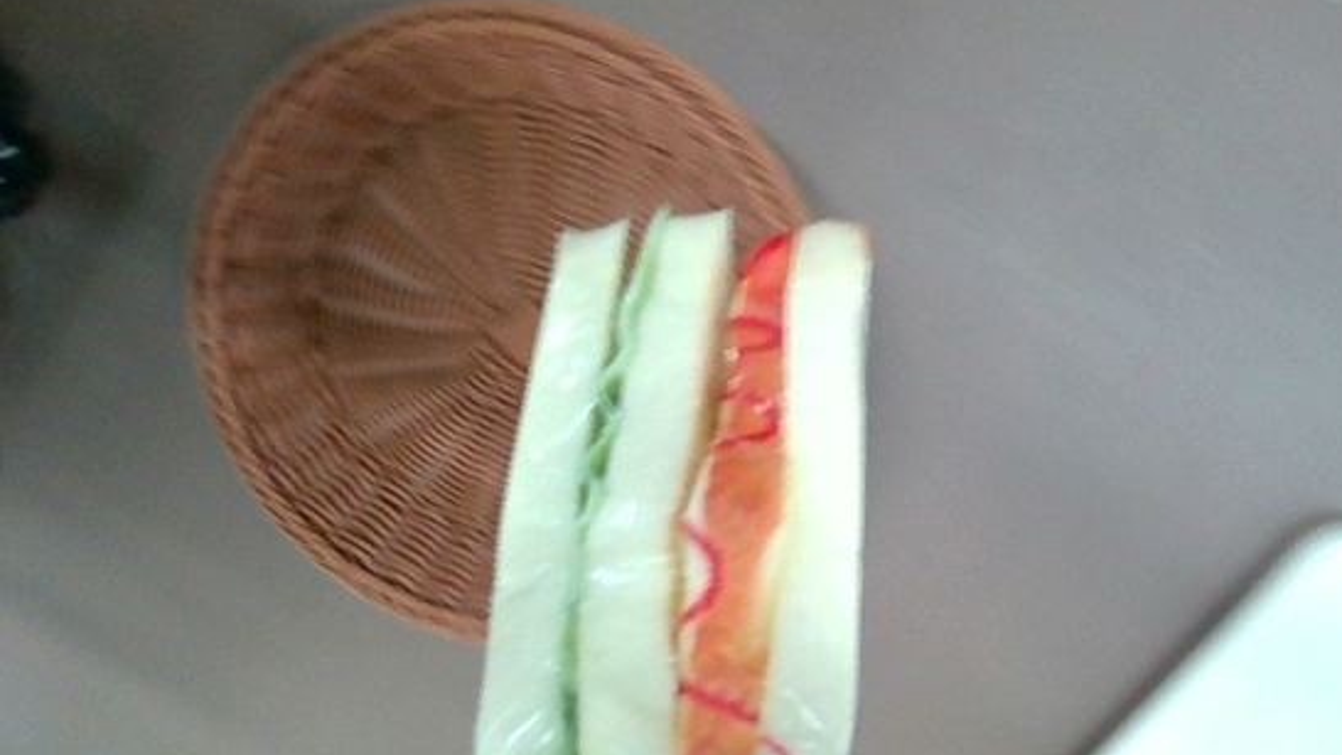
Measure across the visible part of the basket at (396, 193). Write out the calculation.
Real span ≈ 26.9 cm
Edge pixels: (265, 504), (628, 33)
Span in the image = sqrt((628 - 265)^2 + (504 - 33)^2) = 595 px
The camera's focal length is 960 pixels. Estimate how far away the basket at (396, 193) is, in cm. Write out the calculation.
Distance from the camera = focal length * real span / span in the image = 960 * 26.9 / 595 = 43.4 cm
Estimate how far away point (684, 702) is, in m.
0.111
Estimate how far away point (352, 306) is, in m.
0.454
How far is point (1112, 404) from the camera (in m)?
0.480
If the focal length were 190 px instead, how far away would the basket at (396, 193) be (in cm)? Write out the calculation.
Distance from the camera = focal length * real span / span in the image = 190 * 26.9 / 595 = 8.6 cm
